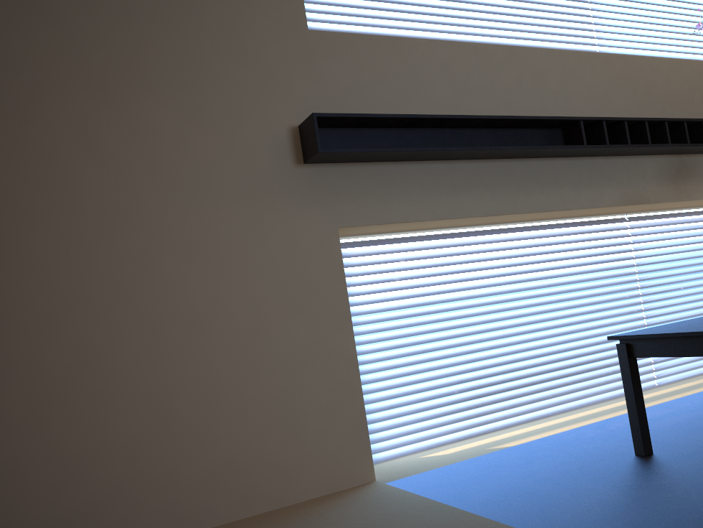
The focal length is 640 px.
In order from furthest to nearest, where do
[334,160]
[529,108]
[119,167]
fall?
[529,108], [334,160], [119,167]

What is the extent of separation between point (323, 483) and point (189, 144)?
6.15 feet

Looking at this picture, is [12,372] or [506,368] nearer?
[12,372]

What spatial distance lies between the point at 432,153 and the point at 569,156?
4.01 feet

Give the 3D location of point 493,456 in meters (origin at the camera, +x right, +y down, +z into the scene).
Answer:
(0.80, 1.09, 3.56)

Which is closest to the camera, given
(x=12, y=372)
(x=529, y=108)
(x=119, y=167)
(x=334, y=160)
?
(x=12, y=372)

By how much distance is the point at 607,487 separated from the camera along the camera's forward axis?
2.72 meters

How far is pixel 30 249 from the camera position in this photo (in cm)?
285

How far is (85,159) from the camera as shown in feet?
9.89

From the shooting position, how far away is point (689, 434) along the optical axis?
11.1ft

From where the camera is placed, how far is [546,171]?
429 centimetres

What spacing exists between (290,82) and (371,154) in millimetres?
600

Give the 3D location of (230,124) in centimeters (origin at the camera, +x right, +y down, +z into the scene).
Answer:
(-63, -73, 335)

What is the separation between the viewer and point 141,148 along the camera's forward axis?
3134 mm

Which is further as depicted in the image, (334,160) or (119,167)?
(334,160)

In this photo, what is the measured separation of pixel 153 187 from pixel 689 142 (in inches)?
150

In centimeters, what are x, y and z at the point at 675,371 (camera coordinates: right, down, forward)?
(261, 87, 508)

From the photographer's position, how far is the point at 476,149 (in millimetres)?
3787

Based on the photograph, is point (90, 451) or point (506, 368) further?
point (506, 368)

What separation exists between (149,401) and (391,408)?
153 centimetres

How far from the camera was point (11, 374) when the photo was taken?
108 inches

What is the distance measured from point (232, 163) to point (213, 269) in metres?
0.57

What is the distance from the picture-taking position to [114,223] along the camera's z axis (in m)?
3.03
